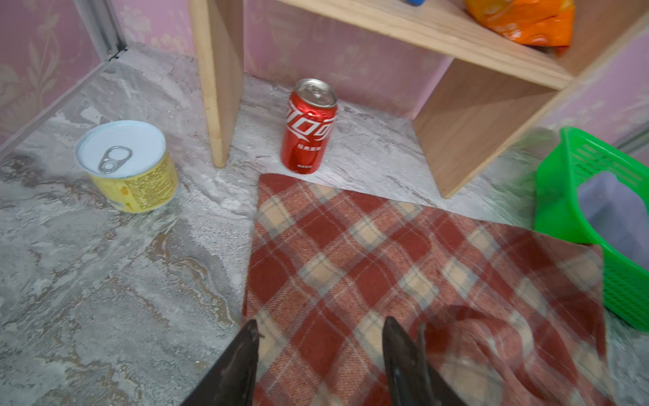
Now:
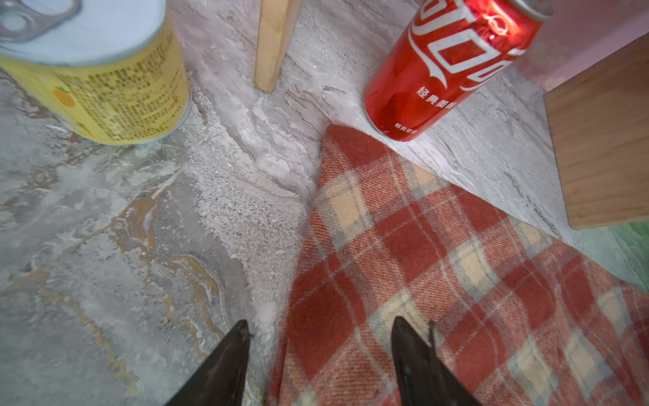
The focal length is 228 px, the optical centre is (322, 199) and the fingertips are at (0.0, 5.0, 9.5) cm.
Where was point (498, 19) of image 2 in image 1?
[309, 111]
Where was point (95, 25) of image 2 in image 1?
[138, 158]
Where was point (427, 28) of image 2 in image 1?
[289, 119]
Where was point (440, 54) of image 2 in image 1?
[297, 129]
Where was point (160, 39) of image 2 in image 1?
[164, 155]
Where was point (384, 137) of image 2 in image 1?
[297, 174]
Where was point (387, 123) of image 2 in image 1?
[294, 166]
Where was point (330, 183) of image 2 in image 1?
[263, 204]
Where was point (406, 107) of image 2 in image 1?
[301, 155]
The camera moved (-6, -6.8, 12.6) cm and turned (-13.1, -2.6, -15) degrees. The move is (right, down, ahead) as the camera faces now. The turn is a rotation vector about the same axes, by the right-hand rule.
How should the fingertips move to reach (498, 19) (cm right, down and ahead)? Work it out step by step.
Match in image 1: (309, 111)
Lens distortion: small
Without the rotation = (309, 111) rotated by (13.1, 2.6, 15) degrees = (352, 46)
Parallax in x = 352 - 498 = -146 px
Pixels from centre = 352 - 322 = 30 px
Depth = (focal length * move right - pixels from centre * move ahead) / parallax = (228 * (-6) - 30 * 12.6) / (-146) = (-1368 - 378) / (-146) = -1746 / (-146) = 12.0 cm
Right of the camera ~ 9.3 cm
Down from the camera ~ -8.9 cm
Offset = (right, down, depth) - fingertips = (9.3, -8.9, 12.0) - (0.0, 5.0, 9.5) = (9.3, -13.9, 2.5) cm
If I closed now, would that point be between the fingertips? no
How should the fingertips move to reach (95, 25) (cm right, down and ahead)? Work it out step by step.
Match in image 1: (138, 158)
Lens distortion: small
Without the rotation = (138, 158) rotated by (13.1, 2.6, 15) degrees = (163, 54)
Parallax in x = 163 - 95 = 68 px
Pixels from centre = 163 - 322 = -159 px
Depth = (focal length * move right - pixels from centre * move ahead) / parallax = (228 * (-6) - (-159) * 12.6) / 68 = (-1368 - (-2003.4)) / 68 = 635.4 / 68 = 9.3 cm
Right of the camera ~ -9.3 cm
Down from the camera ~ -6.6 cm
Offset = (right, down, depth) - fingertips = (-9.3, -6.6, 9.3) - (0.0, 5.0, 9.5) = (-9.3, -11.6, -0.2) cm
If I closed now, would that point be between the fingertips? no
